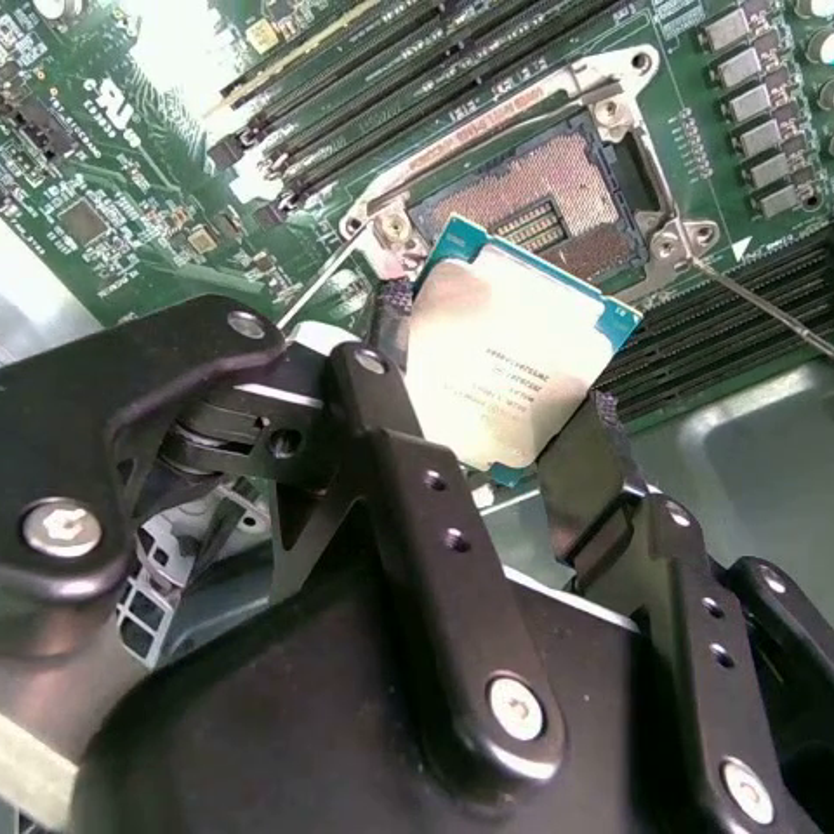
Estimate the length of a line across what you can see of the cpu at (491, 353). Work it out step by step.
Actual span ≈ 4.3 cm
Edge pixels: (411, 310), (581, 402)
Span in the image = √((581 - 411)² + (402 - 310)²) = 193 px
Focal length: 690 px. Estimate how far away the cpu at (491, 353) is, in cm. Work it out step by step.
Distance from the camera = focal length · actual span / span in the image = 690 · 4.3 / 193 = 15.4 cm
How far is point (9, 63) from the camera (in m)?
0.19
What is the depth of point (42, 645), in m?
0.06
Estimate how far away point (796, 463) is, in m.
0.22
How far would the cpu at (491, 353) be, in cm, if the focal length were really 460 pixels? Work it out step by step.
Distance from the camera = focal length · actual span / span in the image = 460 · 4.3 / 193 = 10.2 cm
